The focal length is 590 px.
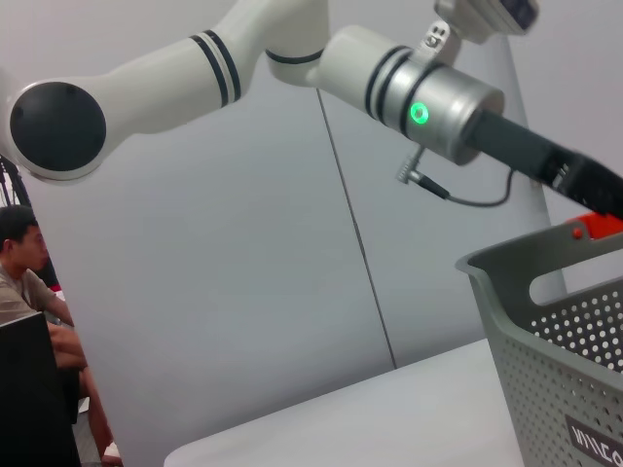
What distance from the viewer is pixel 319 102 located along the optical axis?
0.781m

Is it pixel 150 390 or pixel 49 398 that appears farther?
pixel 150 390

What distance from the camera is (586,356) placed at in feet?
1.701

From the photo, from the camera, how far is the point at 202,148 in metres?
0.773

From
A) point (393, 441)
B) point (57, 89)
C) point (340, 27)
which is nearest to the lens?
point (57, 89)

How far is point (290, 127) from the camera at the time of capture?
0.782 m

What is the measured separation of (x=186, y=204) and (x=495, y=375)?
0.445 meters

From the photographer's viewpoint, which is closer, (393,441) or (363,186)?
(393,441)

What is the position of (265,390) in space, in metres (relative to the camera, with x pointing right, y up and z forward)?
(-0.072, -0.214, 0.821)

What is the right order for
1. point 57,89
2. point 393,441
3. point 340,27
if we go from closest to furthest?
point 57,89 < point 393,441 < point 340,27

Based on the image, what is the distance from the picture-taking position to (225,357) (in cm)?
80.9

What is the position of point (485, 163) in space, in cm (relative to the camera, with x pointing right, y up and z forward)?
(23.3, 10.1, 82.3)

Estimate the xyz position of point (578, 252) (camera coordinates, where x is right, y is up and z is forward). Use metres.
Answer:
(0.225, -0.014, 0.513)

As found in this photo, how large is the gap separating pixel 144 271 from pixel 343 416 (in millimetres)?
319

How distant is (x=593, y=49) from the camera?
676 mm

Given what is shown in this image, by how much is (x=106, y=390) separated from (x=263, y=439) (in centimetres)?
22.9

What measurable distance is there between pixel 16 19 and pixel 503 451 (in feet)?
2.408

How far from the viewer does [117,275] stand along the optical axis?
0.781 metres

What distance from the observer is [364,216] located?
81.5cm

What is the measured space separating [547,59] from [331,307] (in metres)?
0.425

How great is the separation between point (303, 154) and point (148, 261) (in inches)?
9.84

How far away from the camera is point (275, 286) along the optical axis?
81.0 centimetres
